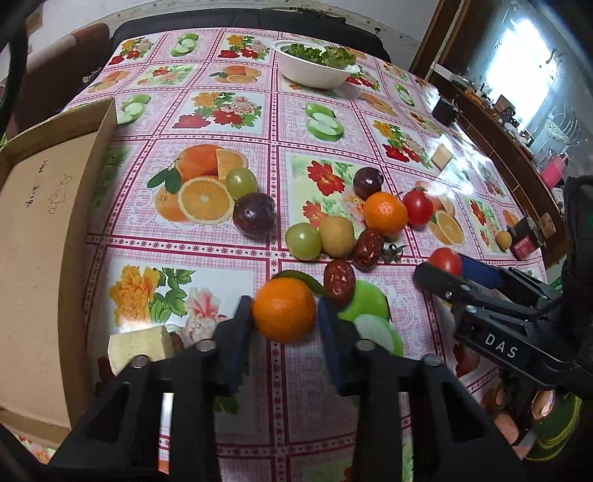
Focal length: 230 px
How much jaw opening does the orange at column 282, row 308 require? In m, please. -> 0.031 m.
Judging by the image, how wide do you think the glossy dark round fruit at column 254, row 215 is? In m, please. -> 0.027 m.
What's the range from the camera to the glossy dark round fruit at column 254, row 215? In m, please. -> 0.138 m.
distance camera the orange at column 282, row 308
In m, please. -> 0.103 m.
